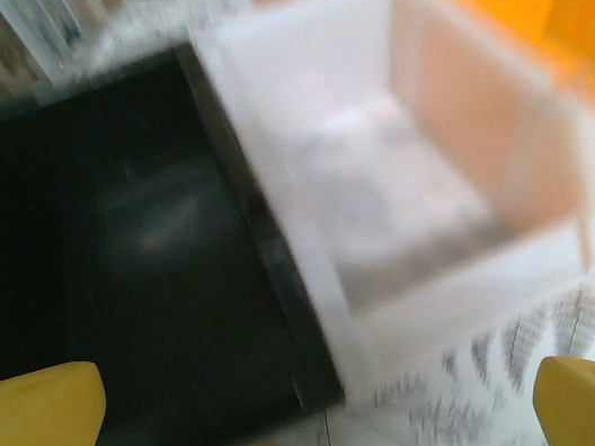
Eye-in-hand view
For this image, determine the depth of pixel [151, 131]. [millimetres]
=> Somewhere near 243 millimetres.
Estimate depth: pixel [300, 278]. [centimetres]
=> Pixel [300, 278] sits about 14.3 centimetres away.
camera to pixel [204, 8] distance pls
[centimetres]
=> 39.0 centimetres from the camera.
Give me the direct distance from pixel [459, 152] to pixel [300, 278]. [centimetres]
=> Roughly 13.9 centimetres.
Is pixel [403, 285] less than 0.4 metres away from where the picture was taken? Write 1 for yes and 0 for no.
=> 1
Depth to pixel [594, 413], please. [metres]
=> 0.074 metres.
